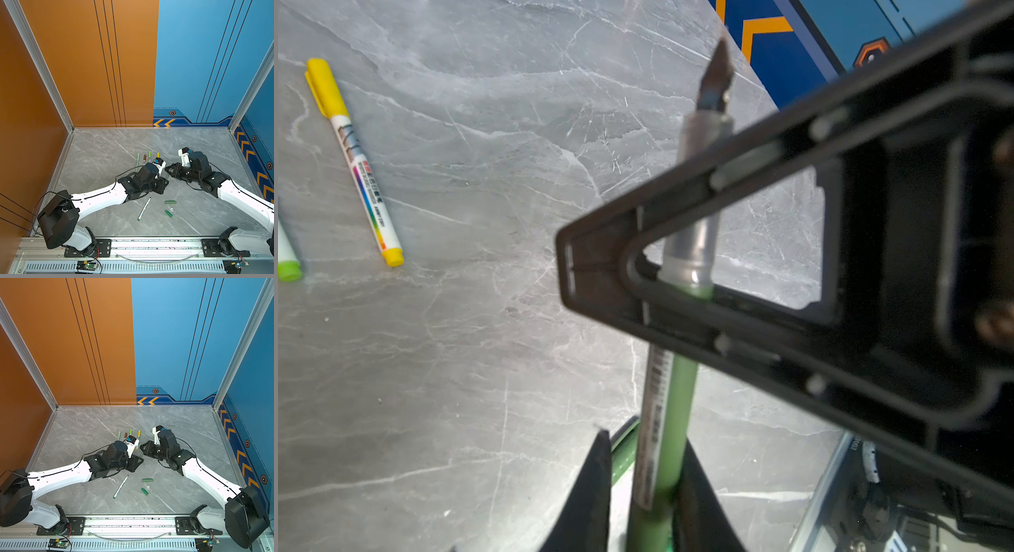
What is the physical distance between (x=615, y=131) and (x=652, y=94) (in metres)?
0.083

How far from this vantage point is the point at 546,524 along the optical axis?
0.190 meters

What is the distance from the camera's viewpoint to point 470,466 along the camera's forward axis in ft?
0.595

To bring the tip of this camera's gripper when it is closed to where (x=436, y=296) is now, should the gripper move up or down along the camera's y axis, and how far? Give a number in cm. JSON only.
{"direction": "up", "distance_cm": 3.7}

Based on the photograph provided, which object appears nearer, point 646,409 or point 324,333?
point 646,409

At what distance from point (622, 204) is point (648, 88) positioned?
0.351 m

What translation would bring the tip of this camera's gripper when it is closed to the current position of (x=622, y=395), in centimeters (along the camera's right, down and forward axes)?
(-1.7, 3.5, 13.9)

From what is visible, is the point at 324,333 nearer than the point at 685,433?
No

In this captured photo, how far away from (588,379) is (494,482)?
78 mm

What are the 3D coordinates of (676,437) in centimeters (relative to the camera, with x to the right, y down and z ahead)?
(0.7, 3.4, 7.1)

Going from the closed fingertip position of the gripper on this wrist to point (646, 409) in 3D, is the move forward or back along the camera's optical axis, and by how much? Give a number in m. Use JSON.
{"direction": "back", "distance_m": 0.025}

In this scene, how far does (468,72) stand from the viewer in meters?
0.255

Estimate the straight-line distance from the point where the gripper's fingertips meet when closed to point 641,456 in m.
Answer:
0.025

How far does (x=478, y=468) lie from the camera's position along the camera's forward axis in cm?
18.3

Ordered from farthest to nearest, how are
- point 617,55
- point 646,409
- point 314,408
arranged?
point 617,55 → point 314,408 → point 646,409

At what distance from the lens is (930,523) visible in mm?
335

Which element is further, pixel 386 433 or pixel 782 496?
pixel 782 496

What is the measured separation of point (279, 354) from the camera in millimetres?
158

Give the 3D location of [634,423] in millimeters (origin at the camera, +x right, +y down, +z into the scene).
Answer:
(-9, 103, 232)

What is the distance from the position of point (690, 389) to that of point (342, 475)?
7.84 inches

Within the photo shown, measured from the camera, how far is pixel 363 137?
20.5 cm

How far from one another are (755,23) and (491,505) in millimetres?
675

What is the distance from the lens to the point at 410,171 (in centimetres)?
21.3

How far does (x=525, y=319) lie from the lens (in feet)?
0.718

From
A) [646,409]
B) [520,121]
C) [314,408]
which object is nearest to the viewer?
[646,409]

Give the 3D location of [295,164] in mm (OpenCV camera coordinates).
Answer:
(-214, -64, 184)

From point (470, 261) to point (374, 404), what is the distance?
3.63 inches
